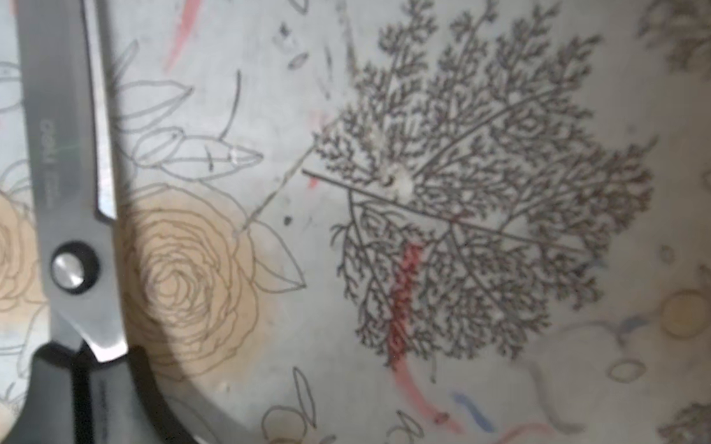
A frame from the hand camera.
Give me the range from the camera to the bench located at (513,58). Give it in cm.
8.5 cm
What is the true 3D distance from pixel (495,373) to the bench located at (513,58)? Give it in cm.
5.4 cm
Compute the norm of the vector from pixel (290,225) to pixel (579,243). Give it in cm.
5.3 cm
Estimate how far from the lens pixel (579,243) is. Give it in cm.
8.9 cm
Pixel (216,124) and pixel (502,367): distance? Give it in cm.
7.1 cm
